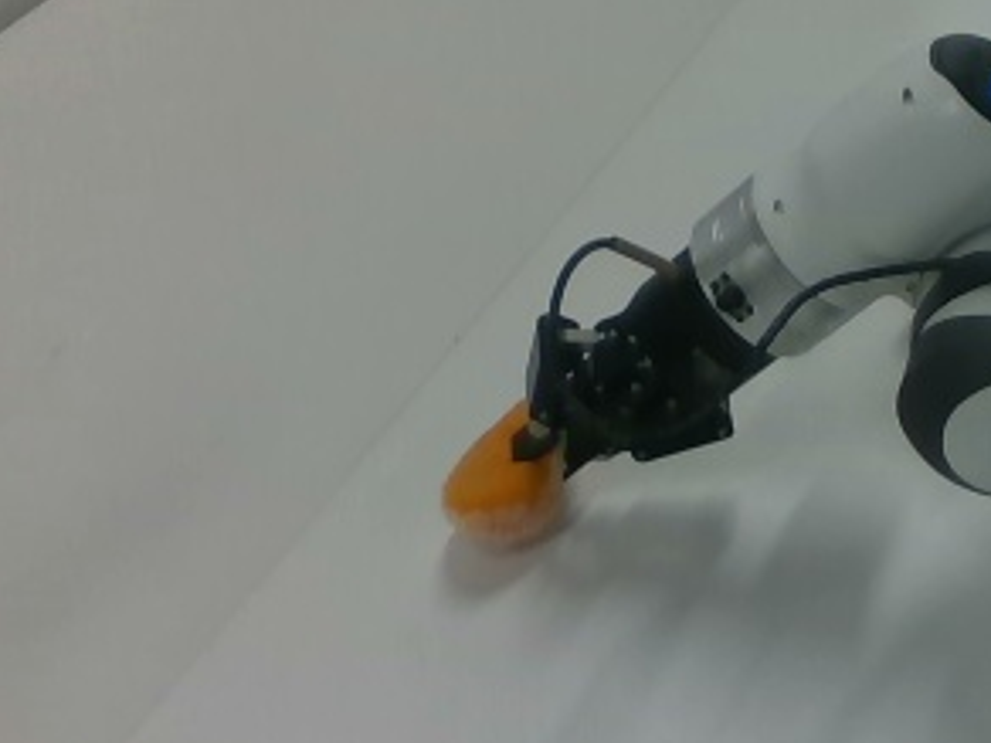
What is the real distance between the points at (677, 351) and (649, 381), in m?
0.052
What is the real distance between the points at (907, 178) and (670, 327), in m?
0.159
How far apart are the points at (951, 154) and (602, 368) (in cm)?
23.7
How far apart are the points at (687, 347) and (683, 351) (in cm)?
0.3
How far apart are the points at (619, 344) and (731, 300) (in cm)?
8.7
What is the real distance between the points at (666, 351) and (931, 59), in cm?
20.6
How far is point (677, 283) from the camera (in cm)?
104.1
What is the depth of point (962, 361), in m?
0.924
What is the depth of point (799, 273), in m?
0.990
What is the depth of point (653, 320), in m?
1.042
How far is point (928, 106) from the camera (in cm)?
93.1
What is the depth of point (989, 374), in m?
0.918
